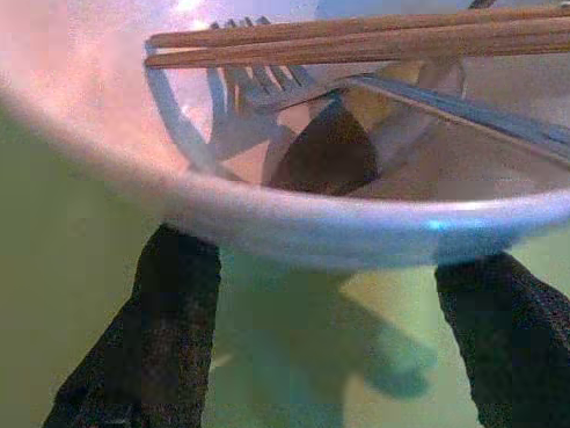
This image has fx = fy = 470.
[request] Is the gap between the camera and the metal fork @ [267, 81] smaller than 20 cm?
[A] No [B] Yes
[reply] [B]
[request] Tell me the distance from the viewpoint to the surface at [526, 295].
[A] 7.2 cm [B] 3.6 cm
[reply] [A]
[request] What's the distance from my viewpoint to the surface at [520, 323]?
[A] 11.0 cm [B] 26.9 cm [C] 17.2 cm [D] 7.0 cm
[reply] [D]
